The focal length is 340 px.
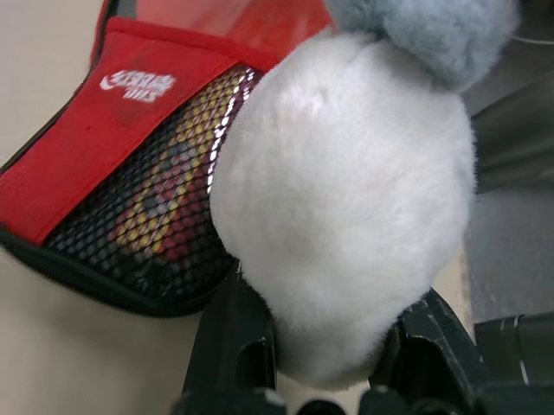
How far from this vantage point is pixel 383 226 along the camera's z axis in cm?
5.5

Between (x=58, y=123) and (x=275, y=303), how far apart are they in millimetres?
120

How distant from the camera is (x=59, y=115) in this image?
0.444 ft

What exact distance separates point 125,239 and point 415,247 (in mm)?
88

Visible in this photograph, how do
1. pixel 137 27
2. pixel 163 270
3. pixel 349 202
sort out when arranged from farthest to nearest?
1. pixel 137 27
2. pixel 163 270
3. pixel 349 202

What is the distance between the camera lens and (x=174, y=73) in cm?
13.4

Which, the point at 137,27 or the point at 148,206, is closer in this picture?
the point at 148,206

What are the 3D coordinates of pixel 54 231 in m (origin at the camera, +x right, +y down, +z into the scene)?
(-0.075, 0.007, 0.112)

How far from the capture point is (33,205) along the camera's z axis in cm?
11.5

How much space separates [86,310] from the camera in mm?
111

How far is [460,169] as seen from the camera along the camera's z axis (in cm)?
6.1

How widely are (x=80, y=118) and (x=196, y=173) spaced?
57 mm

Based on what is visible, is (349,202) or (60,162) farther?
(60,162)

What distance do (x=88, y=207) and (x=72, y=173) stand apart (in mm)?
16

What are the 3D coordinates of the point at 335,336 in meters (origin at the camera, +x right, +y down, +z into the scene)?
(0.010, 0.023, 0.061)

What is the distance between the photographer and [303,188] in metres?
0.06

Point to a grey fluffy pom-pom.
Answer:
[441,35]

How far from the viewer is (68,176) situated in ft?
0.39
